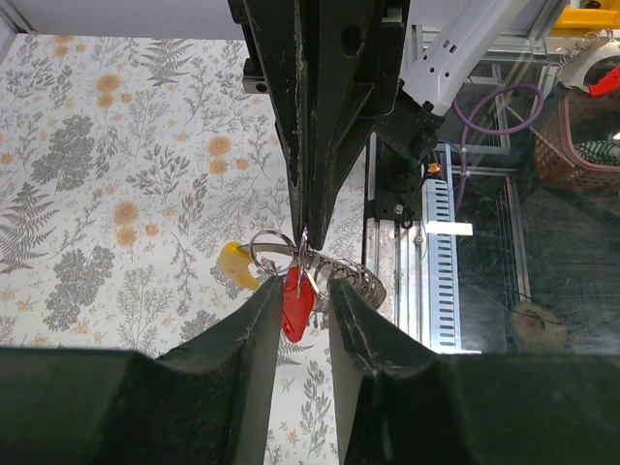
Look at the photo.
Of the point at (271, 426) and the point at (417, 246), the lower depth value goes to the point at (271, 426).
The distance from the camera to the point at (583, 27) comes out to 67 cm.
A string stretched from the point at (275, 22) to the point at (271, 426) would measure 45 cm.
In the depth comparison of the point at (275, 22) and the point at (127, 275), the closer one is the point at (275, 22).
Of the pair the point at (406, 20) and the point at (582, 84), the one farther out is the point at (582, 84).
